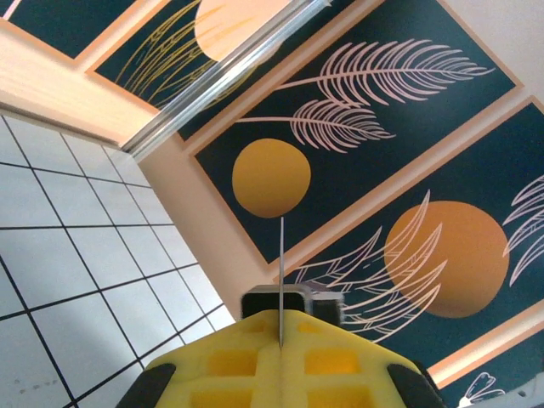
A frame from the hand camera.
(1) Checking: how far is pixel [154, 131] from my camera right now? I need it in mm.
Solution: 789 mm
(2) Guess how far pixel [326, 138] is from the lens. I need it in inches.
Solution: 28.8 in
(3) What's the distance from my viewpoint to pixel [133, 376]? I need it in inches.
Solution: 15.4 in
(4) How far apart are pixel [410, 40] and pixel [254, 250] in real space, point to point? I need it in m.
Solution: 0.556 m
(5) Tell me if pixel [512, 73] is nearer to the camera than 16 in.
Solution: no
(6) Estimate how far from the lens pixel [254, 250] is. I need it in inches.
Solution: 29.6 in
